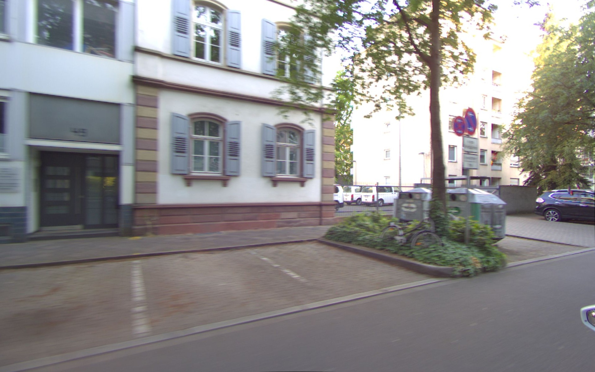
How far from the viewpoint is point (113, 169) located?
8936 millimetres

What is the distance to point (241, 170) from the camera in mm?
10591

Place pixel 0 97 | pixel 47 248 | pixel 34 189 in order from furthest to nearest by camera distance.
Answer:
pixel 34 189
pixel 0 97
pixel 47 248

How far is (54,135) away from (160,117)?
105 inches

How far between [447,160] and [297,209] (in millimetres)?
23262

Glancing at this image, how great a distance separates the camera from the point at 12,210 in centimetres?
762

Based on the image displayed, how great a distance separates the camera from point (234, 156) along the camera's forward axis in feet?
34.0

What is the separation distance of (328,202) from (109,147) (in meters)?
7.66

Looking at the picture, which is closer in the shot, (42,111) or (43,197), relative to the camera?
(42,111)

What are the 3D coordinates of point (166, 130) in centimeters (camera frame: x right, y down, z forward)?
(-407, -171, 935)

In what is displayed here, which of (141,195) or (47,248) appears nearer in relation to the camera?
(47,248)

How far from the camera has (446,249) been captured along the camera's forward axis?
6.13 m

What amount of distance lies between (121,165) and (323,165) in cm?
697

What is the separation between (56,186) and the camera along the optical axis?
29.3 feet

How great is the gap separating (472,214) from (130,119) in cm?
1002

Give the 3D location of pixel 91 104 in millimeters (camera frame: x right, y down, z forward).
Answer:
(-5787, -2249, 8478)

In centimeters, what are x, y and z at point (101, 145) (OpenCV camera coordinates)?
(-558, -116, 857)

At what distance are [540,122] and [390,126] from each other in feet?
59.5

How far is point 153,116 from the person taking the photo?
9.12 meters

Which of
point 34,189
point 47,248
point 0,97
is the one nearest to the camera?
point 47,248

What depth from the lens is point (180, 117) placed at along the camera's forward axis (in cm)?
953

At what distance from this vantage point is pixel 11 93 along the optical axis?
7.63 metres
